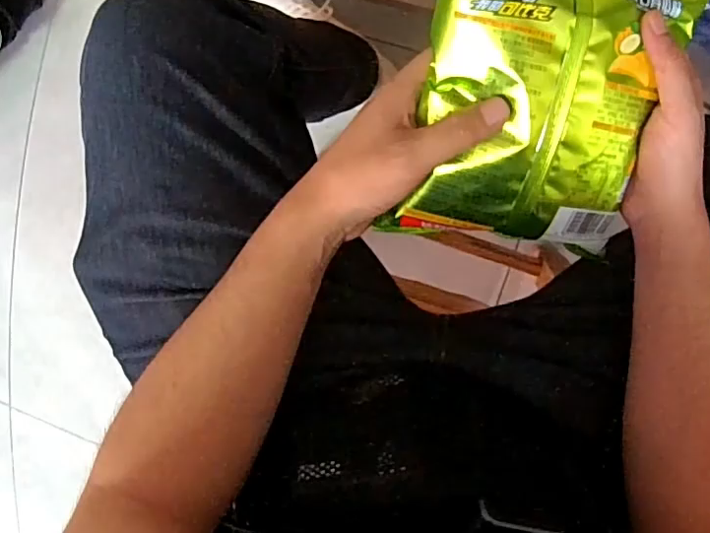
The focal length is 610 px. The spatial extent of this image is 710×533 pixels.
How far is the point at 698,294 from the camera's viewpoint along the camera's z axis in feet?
1.022

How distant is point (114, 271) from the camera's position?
369 millimetres

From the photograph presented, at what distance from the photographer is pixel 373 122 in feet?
1.067

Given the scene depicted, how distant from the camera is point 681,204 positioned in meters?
0.306

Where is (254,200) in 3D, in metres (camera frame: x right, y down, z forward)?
(-0.062, -0.040, 0.367)

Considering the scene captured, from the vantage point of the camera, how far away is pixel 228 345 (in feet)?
1.057

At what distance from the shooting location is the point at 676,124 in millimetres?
287

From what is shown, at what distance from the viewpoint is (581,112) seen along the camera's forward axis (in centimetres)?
30.1

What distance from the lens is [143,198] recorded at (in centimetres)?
35.3

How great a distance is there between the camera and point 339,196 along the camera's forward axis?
1.058 ft
